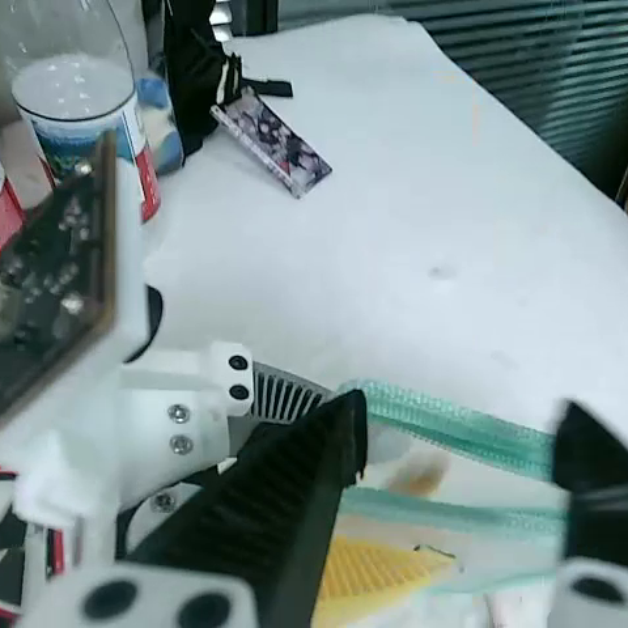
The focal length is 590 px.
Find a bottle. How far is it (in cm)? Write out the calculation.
Pixel: (64, 49)
Edge pixels: (29, 123), (134, 91)
Apparent size = √((134 − 29)² + (123 − 91)²) = 110 px
Real size ≈ 5.8 cm
Depth = focal length × real size / apparent size = 590 × 5.8 / 110 = 31.1 cm
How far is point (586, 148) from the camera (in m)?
1.246
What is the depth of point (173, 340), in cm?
40.5
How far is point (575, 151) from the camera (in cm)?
123.1
